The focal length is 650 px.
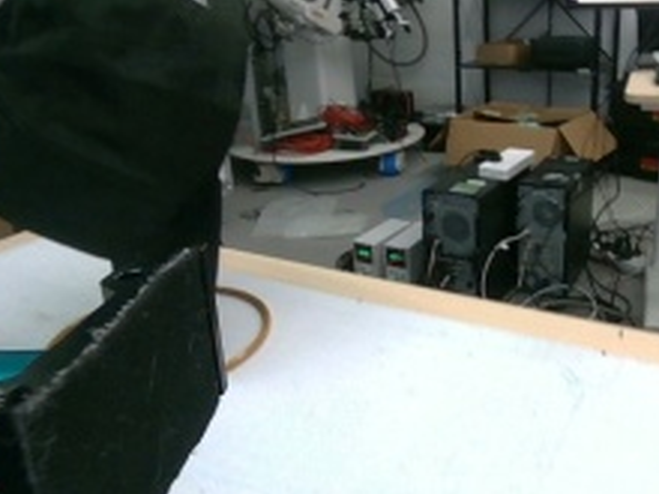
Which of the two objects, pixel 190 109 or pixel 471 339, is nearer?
pixel 190 109

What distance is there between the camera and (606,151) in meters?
2.653

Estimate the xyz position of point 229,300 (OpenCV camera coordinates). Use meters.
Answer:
(-0.080, 0.045, 0.569)

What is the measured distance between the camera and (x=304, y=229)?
2569 mm

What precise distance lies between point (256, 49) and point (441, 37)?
0.985m

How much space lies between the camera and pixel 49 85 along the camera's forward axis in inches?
14.80

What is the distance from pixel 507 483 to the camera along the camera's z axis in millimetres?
331

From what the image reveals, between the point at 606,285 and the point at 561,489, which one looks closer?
the point at 561,489

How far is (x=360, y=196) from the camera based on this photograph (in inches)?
114.15

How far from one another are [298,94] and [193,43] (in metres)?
2.968

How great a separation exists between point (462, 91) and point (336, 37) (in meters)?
0.762

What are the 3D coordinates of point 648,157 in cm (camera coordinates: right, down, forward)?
(140.6, -39.8, 268.0)

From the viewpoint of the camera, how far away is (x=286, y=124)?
10.809 ft

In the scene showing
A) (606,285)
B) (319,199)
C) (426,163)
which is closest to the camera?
(606,285)

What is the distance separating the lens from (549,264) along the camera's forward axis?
1.762 metres

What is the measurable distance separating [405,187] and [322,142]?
0.461 meters

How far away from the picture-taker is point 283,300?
1.835 feet

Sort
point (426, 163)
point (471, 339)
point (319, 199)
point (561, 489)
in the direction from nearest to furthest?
point (561, 489)
point (471, 339)
point (319, 199)
point (426, 163)

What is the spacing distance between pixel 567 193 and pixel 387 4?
1727 millimetres

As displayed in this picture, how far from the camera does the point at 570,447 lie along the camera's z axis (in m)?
0.348

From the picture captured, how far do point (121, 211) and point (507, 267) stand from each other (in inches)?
60.22

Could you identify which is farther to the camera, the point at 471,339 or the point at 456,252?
the point at 456,252

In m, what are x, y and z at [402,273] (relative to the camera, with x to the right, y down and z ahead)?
(0.218, 0.078, 1.893)
